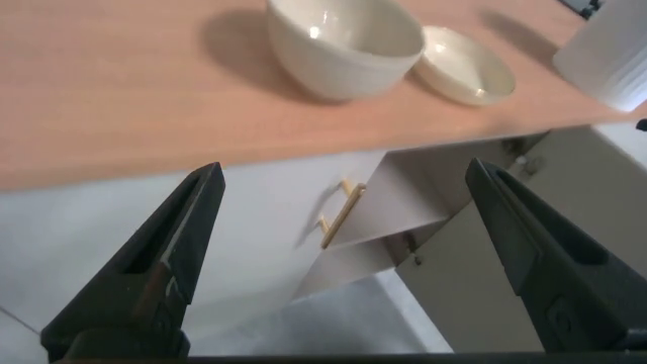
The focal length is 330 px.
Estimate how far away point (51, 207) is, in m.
0.24
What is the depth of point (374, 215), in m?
0.72
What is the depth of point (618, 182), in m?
0.50
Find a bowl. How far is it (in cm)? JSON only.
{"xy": [338, 64], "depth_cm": 24.7}
